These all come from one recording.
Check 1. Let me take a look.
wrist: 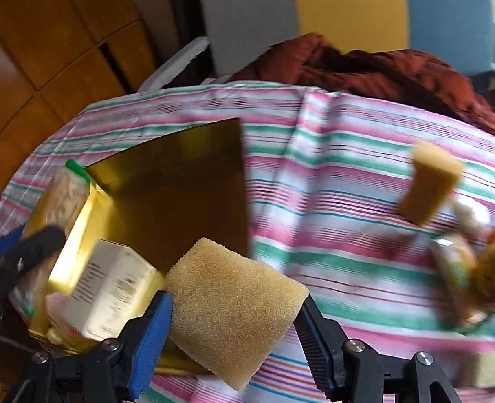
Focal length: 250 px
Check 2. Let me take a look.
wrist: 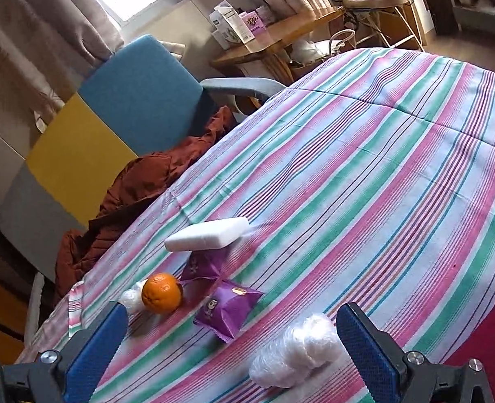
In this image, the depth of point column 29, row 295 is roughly 109 cm.
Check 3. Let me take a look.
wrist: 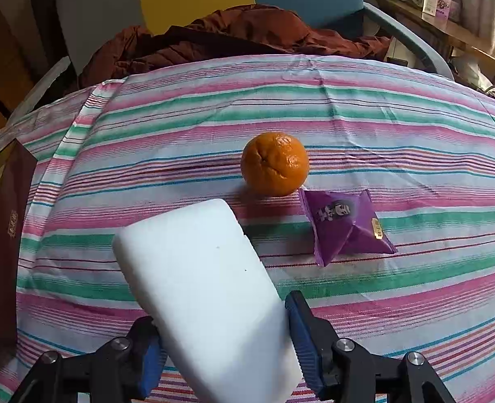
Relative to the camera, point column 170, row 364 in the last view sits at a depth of 13 cm.
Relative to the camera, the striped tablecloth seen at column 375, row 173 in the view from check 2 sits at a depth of 26 cm.
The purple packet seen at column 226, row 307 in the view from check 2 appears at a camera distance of 21 cm.
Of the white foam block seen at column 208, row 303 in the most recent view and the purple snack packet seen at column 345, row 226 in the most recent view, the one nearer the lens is the white foam block.
